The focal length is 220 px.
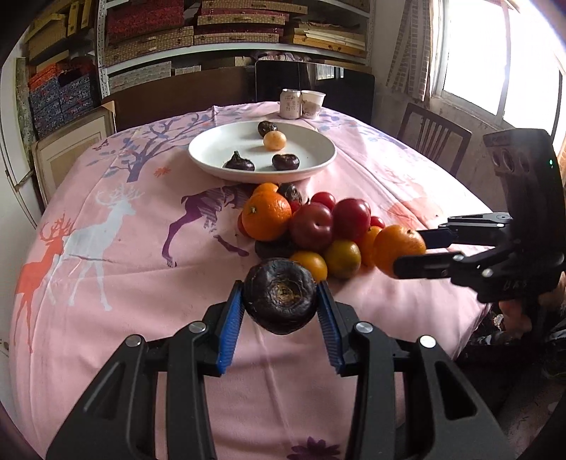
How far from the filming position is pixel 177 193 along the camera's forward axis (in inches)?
11.38

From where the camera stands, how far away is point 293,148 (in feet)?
1.324

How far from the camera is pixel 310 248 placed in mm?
182

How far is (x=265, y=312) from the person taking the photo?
0.101 m

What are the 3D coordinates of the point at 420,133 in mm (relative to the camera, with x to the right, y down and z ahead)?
(673, -476, 803)

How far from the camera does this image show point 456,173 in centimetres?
71.4

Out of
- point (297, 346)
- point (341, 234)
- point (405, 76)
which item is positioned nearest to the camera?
point (297, 346)

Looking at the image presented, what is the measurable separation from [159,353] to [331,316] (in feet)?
0.238

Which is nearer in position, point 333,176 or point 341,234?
point 341,234

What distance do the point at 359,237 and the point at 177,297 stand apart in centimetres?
17.8

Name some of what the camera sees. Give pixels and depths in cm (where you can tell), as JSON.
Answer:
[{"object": "white plate", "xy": [212, 159]}, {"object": "mandarin", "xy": [398, 249], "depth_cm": 14.5}, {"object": "dark water chestnut", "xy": [279, 301]}]

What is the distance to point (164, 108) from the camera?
3.208 ft

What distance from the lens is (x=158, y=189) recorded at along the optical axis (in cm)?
29.5

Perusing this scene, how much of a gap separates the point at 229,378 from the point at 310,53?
172.9 cm

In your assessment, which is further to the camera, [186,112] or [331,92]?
[331,92]

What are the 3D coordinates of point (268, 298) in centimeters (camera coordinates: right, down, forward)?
(-0.6, 3.2, 10.3)

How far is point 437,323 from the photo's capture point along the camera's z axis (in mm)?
151

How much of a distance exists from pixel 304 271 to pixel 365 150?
16.37 inches
